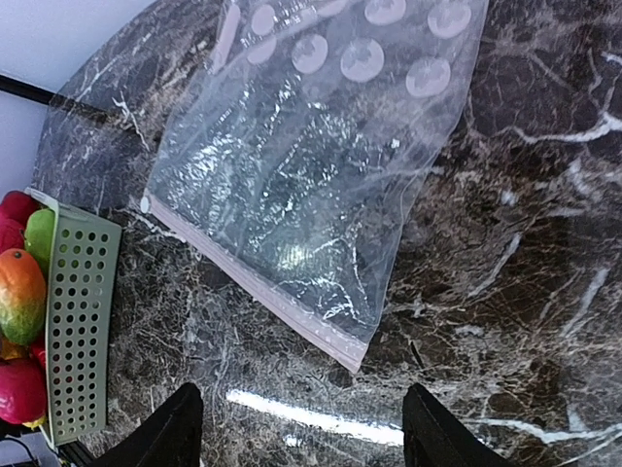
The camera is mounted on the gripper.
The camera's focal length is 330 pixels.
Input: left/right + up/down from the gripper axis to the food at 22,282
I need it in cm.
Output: To center the food at 22,282 on the tool axis, the gripper moves 24.1 cm left and 4.3 cm down.
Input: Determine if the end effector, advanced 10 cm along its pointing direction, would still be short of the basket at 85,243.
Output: Yep.
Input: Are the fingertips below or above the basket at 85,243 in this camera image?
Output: The fingertips appear below the basket at 85,243 in the camera image.
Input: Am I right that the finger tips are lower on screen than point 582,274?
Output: Yep.
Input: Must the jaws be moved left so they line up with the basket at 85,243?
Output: Yep.
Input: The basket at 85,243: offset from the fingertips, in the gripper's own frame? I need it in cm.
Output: It's 21.9 cm left, 4.5 cm down and 19.1 cm forward in the gripper's frame.
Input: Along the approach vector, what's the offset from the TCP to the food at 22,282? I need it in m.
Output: 0.112 m.
